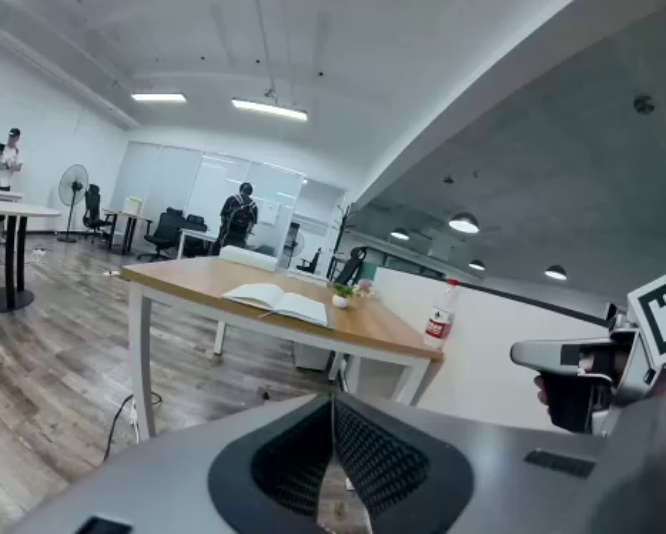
- Which one is less deep in the scene, the surface at (x=211, y=150) or the surface at (x=216, y=287)?
- The surface at (x=216, y=287)
- Is the surface at (x=330, y=136) less than 2 metres away from where the picture was taken? Reply YES or NO.
- NO
- Looking at this photo, what's the depth of the notebook at (x=281, y=304)?
- 0.57 metres
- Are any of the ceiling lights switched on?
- Yes, several of the ceiling lights are on.
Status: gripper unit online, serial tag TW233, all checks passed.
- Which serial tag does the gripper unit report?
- The tag is TW233.
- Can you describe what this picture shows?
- It shows an office with a wooden-topped desk holding an open book, a small plant and a bottle, with people and chairs in the background and a gripper in the foreground.
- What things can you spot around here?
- I can see a desk, an open book, a bottle with a red cap, a small potted plant, office chairs, a standing fan, people and ceiling lights.
